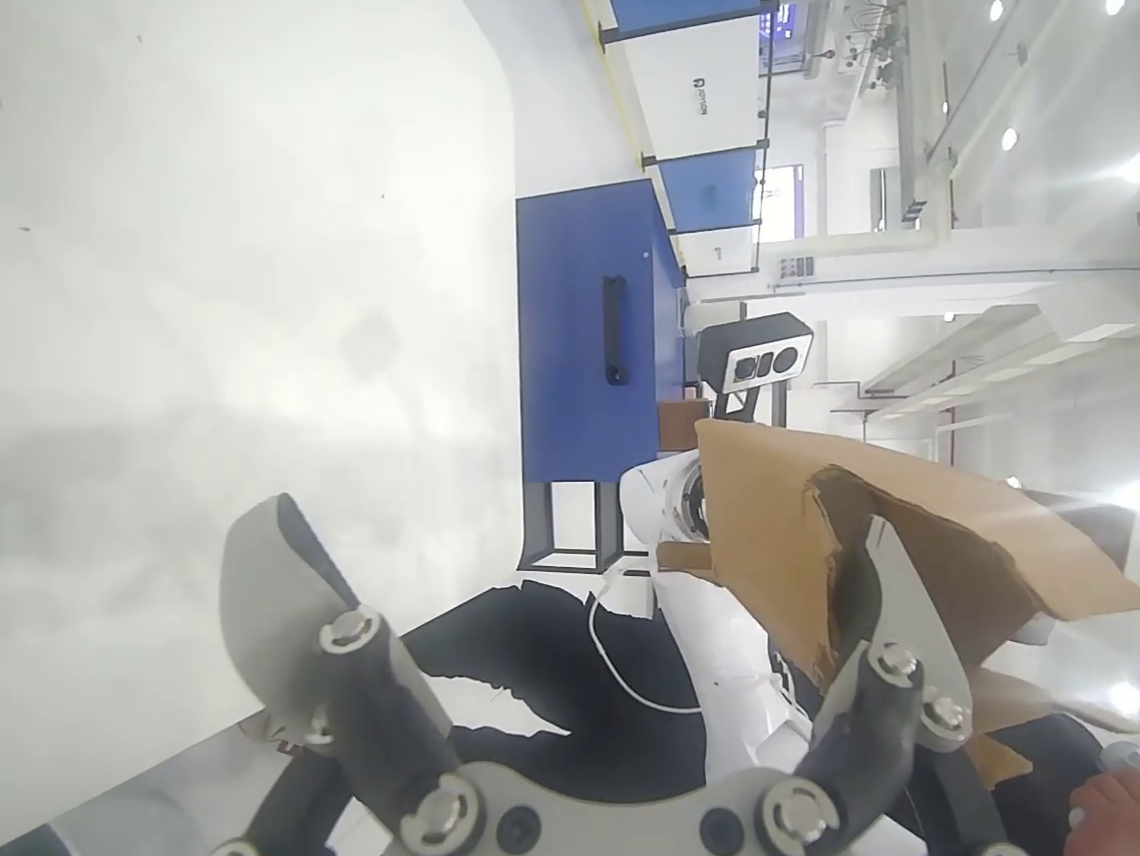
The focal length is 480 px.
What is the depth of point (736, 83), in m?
3.474
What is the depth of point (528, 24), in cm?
211.1
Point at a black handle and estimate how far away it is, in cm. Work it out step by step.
Position in the image: (613, 287)
Edge pixels: (614, 275), (616, 385)
Apparent size = √((616 − 614)² + (385 − 275)²) = 110 px
Real size ≈ 14.3 cm
Depth = focal length × real size / apparent size = 480 × 14.3 / 110 = 62.4 cm
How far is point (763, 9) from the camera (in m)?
2.843
